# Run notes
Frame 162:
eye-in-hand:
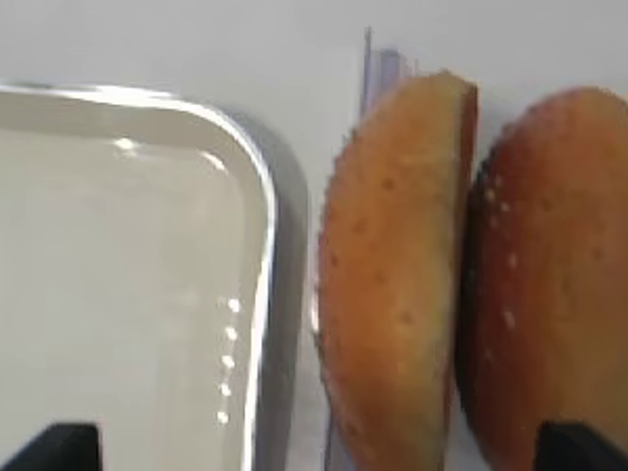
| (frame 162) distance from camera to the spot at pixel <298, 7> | 293 mm |
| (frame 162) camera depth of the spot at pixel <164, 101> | 268 mm |
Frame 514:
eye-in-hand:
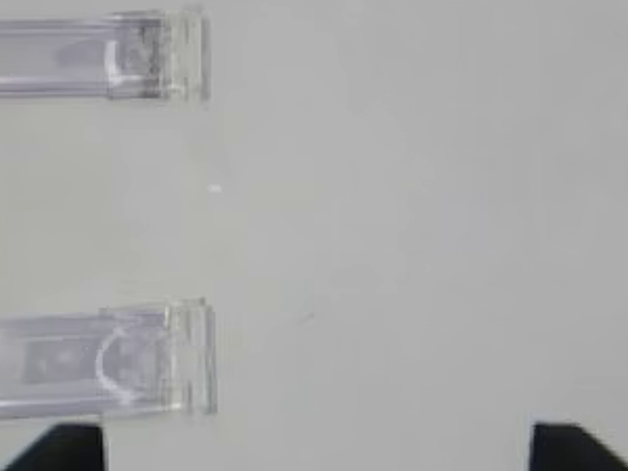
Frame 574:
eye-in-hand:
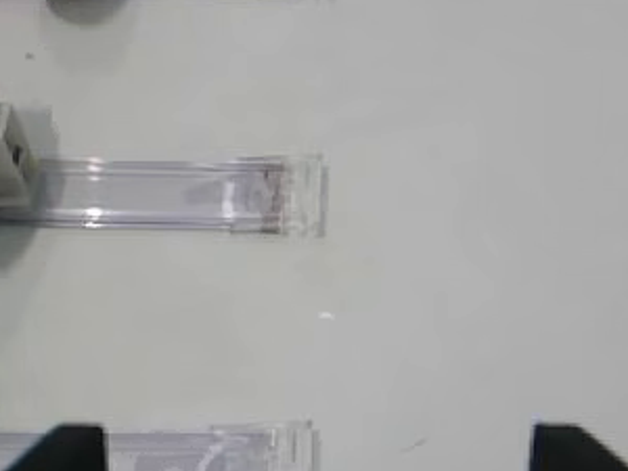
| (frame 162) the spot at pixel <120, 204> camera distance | 292 mm |
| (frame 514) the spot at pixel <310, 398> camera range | 337 mm |
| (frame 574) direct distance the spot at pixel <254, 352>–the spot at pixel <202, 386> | 23 mm |
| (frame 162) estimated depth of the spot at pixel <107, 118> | 280 mm |
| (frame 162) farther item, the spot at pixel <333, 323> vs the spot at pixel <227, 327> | the spot at pixel <227, 327> |
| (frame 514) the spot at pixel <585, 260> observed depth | 368 mm |
